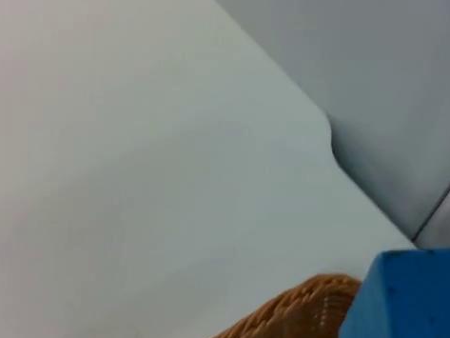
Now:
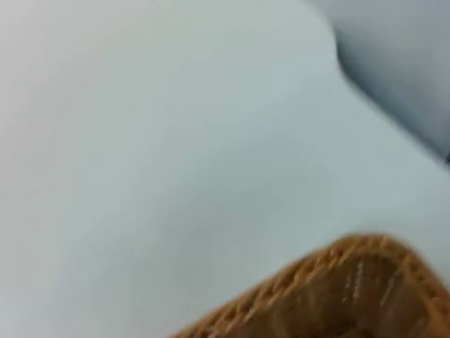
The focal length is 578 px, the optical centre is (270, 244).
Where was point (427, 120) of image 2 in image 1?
[402, 202]
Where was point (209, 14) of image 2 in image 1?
[228, 87]
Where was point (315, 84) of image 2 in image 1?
[312, 158]
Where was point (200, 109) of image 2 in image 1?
[211, 166]
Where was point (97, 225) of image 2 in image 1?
[110, 254]
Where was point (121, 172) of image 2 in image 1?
[136, 211]
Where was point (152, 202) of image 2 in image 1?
[161, 240]
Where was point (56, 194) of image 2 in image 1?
[76, 223]
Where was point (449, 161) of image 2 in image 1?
[416, 238]
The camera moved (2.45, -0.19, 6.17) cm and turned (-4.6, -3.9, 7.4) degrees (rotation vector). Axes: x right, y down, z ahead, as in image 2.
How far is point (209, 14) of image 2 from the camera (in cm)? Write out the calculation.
In image 1: (228, 87)
Lens distortion: small
Without the rotation = (228, 87) rotated by (4.6, 3.9, -7.4) degrees = (243, 41)
Parallax in x = 243 - 209 = 34 px
Pixels from centre = 243 - 270 = -27 px
Depth = (focal length * move right - pixels from centre * move ahead) / parallax = (578 * 2.45 - (-27) * 6.17) / 34 = (1416.1 - (-166.59)) / 34 = 1582.69 / 34 = 46.5 cm
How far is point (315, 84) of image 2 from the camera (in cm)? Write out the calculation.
In image 1: (312, 158)
Lens distortion: small
Without the rotation = (312, 158) rotated by (4.6, 3.9, -7.4) degrees = (338, 102)
Parallax in x = 338 - 315 = 23 px
Pixels from centre = 338 - 270 = 68 px
Depth = (focal length * move right - pixels from centre * move ahead) / parallax = (578 * 2.45 - 68 * 6.17) / 23 = (1416.1 - 419.56) / 23 = 996.54 / 23 = 43.3 cm
